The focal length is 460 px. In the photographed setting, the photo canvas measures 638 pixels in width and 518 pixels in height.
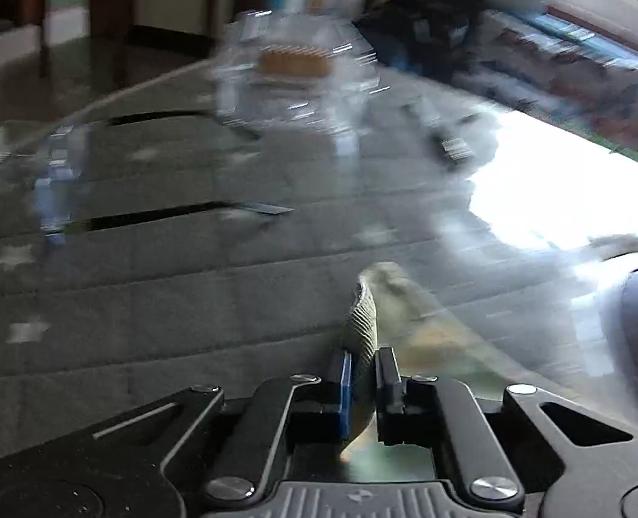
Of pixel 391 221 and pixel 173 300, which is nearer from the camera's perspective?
pixel 173 300

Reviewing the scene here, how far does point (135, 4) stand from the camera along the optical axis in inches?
98.16

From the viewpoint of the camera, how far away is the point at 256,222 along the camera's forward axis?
0.280 m

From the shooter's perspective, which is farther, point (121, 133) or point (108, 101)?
point (108, 101)

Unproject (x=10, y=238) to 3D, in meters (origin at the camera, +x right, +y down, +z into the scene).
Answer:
(-0.198, -0.012, 0.238)

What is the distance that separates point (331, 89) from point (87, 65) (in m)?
2.740

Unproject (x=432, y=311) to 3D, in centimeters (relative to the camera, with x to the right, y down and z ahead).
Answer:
(6.2, 2.9, 24.2)

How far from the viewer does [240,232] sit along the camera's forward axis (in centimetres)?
27.2

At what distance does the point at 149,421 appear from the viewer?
79 millimetres

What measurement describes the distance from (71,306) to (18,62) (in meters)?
3.365

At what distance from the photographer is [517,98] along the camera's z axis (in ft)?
4.865

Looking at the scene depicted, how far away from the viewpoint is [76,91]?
212.2 cm

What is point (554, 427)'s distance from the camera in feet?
0.236

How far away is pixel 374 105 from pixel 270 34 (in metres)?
0.139

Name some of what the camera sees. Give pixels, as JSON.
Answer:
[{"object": "clear clamshell box", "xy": [293, 78]}]

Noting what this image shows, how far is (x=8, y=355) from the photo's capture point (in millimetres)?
180

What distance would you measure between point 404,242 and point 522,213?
12.3 centimetres

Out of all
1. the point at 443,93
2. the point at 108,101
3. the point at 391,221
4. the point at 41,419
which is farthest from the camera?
the point at 443,93
